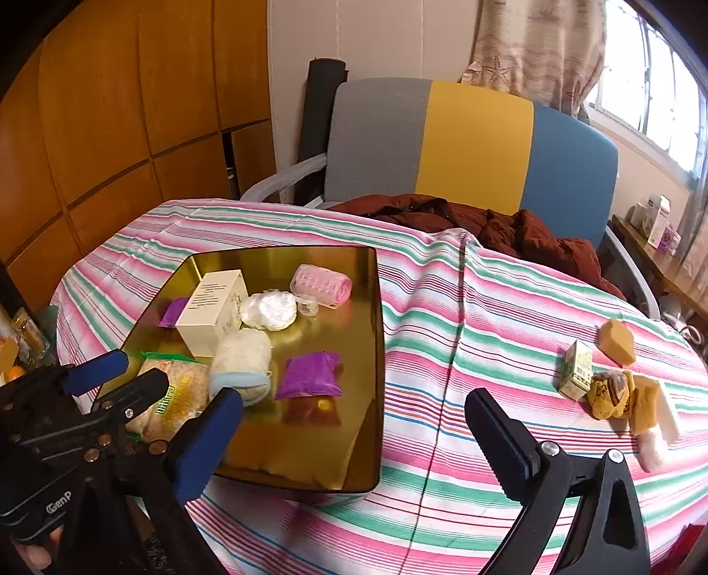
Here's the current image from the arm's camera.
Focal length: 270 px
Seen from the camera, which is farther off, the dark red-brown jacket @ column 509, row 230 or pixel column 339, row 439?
the dark red-brown jacket @ column 509, row 230

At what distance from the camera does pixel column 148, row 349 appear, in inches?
10.4 inches

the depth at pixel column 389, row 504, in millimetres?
171 millimetres

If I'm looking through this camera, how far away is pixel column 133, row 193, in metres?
0.669 metres

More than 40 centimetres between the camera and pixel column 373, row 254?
no

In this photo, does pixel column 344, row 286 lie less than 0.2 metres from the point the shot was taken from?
no

